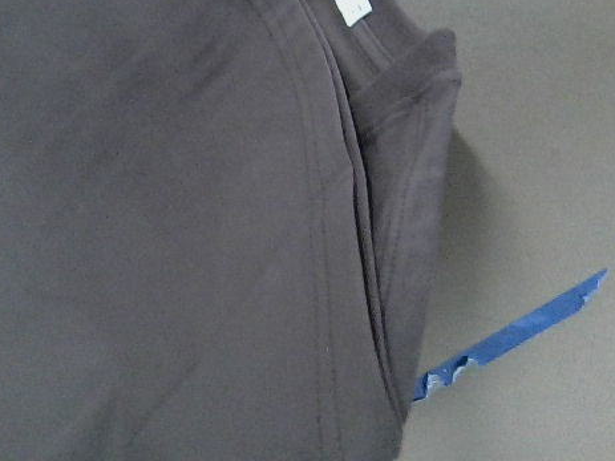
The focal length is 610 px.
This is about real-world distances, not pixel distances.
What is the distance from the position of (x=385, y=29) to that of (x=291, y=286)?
118 millimetres

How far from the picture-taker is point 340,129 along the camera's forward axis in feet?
0.86

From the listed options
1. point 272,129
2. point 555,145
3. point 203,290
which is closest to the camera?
point 555,145

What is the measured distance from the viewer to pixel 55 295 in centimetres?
32.8

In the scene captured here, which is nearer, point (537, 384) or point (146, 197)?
point (537, 384)

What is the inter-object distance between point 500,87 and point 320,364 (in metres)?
0.14

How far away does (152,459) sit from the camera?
31.3 cm

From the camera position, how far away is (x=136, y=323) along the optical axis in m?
0.32

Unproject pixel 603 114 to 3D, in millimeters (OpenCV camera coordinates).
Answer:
(121, -47, 253)

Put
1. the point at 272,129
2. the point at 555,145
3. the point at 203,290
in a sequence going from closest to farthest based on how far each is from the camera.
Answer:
the point at 555,145 < the point at 272,129 < the point at 203,290

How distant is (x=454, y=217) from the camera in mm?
273

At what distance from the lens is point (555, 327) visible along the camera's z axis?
0.888ft

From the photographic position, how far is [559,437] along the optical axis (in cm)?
27.8

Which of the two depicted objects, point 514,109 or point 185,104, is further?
point 185,104

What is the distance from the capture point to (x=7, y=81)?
310mm

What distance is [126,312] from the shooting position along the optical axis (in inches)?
12.60

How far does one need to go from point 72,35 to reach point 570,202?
245mm

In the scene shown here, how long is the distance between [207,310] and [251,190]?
6.5 cm

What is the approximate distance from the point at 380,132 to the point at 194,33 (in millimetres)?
102

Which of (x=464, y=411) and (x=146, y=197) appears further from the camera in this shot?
(x=146, y=197)

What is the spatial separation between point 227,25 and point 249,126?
0.05 m

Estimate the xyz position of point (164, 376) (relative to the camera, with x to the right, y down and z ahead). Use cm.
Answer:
(-7.3, 7.4, 31.4)

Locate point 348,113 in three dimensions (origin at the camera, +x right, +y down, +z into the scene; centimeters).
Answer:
(1.8, -5.0, 26.2)
